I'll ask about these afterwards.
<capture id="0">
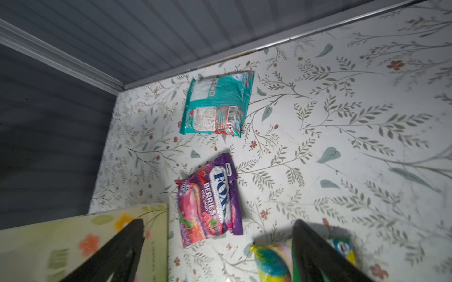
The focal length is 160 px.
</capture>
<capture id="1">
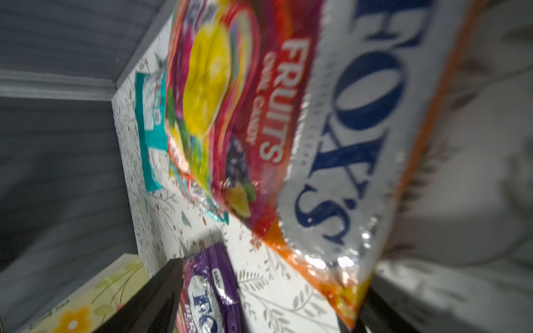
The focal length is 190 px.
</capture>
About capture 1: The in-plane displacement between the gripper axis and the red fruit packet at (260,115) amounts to 0 centimeters to the right and 7 centimeters up.
